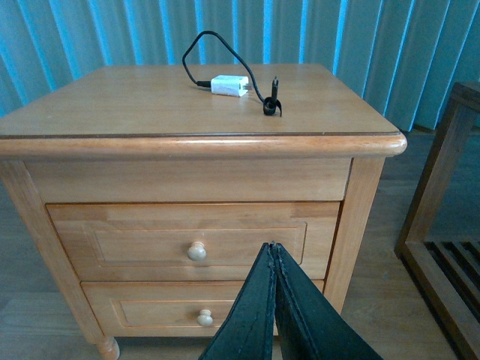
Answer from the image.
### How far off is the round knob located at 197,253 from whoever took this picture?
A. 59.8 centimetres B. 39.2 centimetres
B.

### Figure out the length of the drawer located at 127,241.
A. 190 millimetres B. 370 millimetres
B.

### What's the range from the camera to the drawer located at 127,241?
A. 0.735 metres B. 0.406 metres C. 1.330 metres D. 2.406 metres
B.

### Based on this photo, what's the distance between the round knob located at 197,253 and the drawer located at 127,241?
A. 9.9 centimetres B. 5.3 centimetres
A.

